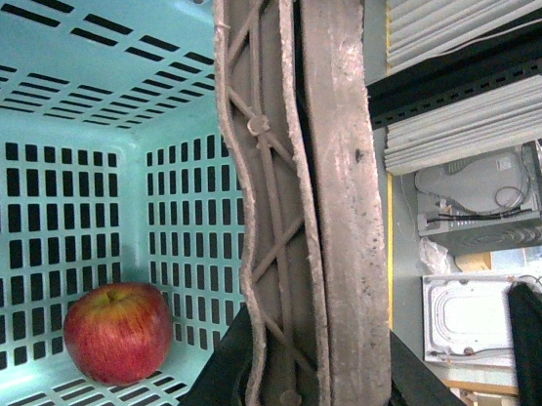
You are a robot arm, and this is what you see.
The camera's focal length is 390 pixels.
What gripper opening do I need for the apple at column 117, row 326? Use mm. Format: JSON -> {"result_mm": 79}
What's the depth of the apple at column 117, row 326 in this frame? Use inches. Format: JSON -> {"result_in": 11.3}
